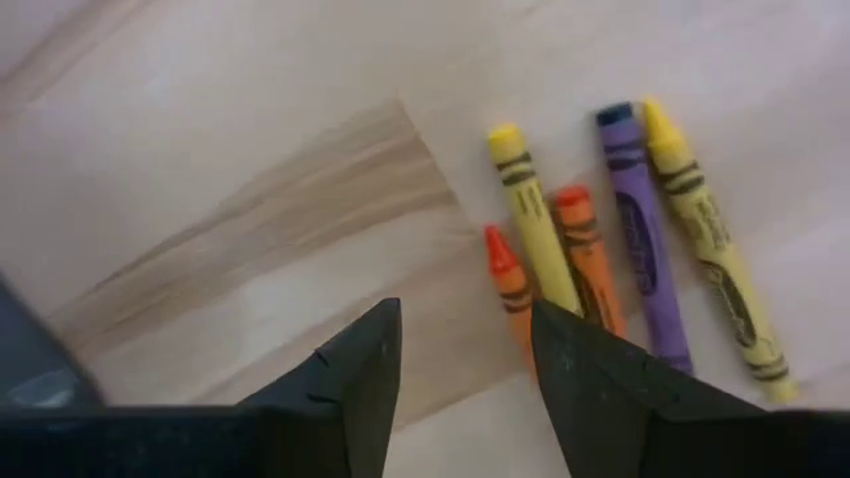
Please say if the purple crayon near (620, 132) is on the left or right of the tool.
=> Right, no doubt.
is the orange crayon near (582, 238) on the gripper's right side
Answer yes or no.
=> yes
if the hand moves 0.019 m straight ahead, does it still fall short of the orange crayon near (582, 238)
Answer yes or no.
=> no
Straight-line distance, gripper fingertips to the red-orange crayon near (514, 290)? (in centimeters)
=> Around 1.5 cm, I'd say.
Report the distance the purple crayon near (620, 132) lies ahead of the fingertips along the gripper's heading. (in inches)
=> 0.4 in or so.
